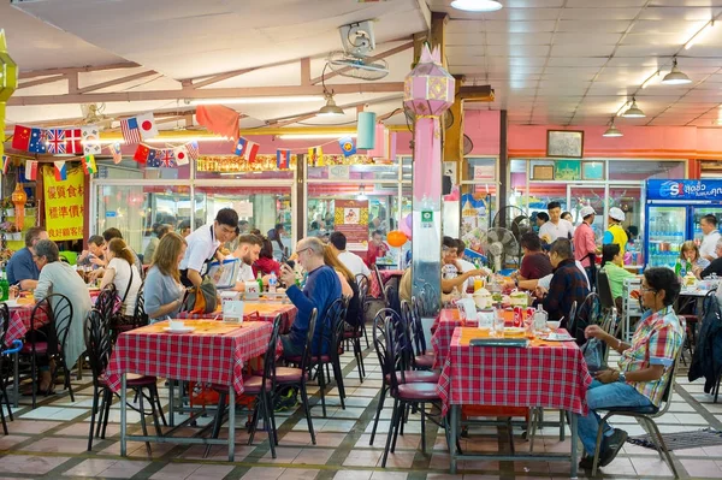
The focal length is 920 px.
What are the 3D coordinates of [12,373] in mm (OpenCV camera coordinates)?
(-3099, 1188, 8164)

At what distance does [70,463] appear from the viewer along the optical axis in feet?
18.5

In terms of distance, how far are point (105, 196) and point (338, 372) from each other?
11.4 meters

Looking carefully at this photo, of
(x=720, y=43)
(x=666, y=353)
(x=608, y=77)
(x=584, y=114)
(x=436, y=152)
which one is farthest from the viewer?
(x=584, y=114)

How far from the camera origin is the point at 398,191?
53.2 feet

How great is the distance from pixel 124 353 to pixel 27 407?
2113 millimetres

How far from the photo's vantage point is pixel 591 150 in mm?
17547

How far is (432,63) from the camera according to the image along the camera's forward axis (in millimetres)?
8219

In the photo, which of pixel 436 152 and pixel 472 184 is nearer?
pixel 436 152

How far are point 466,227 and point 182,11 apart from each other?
349 inches

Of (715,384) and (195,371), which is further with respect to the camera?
(715,384)

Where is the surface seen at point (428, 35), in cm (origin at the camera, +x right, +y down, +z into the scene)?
(69, -207, 930)

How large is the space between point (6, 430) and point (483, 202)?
1129 centimetres

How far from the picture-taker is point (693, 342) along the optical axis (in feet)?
35.6

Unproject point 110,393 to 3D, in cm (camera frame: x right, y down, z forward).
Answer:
(-169, 104, 620)

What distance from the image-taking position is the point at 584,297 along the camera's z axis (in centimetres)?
735

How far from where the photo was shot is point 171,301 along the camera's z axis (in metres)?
6.98

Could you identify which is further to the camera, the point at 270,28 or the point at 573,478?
the point at 270,28

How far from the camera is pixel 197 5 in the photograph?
22.9 ft

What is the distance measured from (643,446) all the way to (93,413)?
145 inches

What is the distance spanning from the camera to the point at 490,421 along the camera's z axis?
6.24m

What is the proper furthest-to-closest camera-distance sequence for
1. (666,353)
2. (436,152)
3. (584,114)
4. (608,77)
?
1. (584,114)
2. (608,77)
3. (436,152)
4. (666,353)

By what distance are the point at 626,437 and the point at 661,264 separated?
36.7ft
